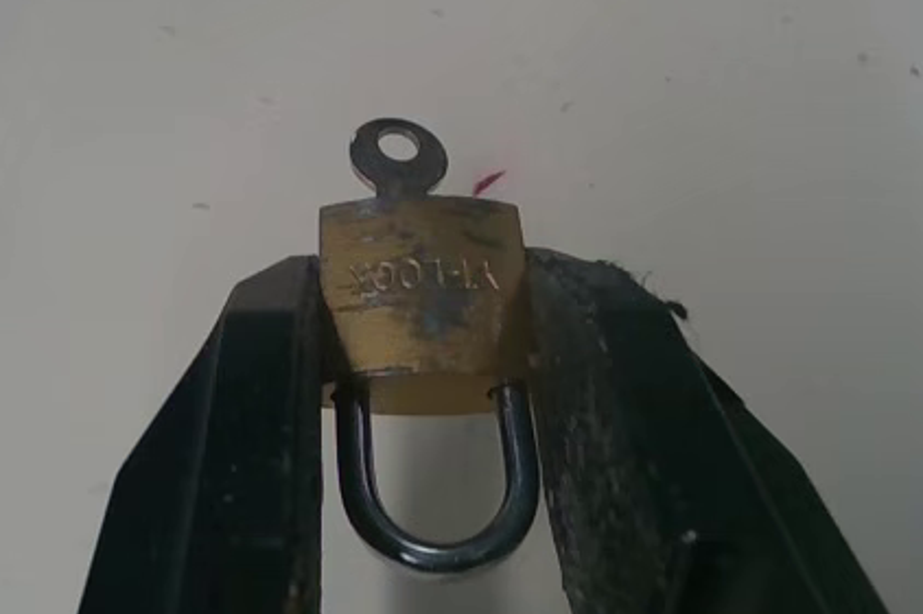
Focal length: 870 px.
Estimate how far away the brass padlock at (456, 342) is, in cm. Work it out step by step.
Actual span ≈ 2.0 cm
Opposite edges: (336, 352), (531, 337)
Span in the image = √((531 - 336)² + (352 - 337)²) = 196 px
Distance = focal length × actual span / span in the image = 870 × 2.0 / 196 = 8.9 cm
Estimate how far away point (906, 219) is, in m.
0.103
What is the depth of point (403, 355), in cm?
8.6
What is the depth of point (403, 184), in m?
0.102
